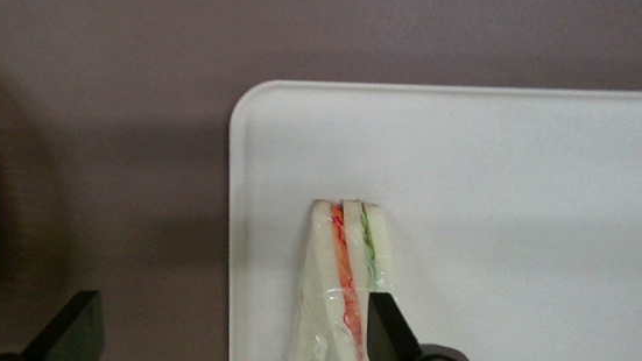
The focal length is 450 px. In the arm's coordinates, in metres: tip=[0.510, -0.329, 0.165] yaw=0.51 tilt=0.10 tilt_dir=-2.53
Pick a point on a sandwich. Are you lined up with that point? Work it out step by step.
Sandwich: pixel (344, 316)
Going straight down, the gripper lands at: (277, 185)
Error right in the picture: about 0.045 m
Error up in the picture: about -0.065 m
Picture right, in the arm's axes = (cos(yaw), sin(yaw)) = (cos(0.51), sin(0.51)) = (0.873, 0.488)
Picture up, in the arm's axes = (-sin(yaw), cos(yaw)) = (-0.488, 0.873)
Move = error right * picture right + error up * picture up = 0.045 * (0.873, 0.488) + (-0.065) * (-0.488, 0.873) = (0.071, -0.035) m
New position = tip + move = (0.510, -0.329) + (0.071, -0.035) = (0.581, -0.364) m
Length of the move = sqrt(0.071^2 + (-0.035)^2) = 0.079 m
Lined up (within 0.02 m)? 0.079 >= 0.02, so no
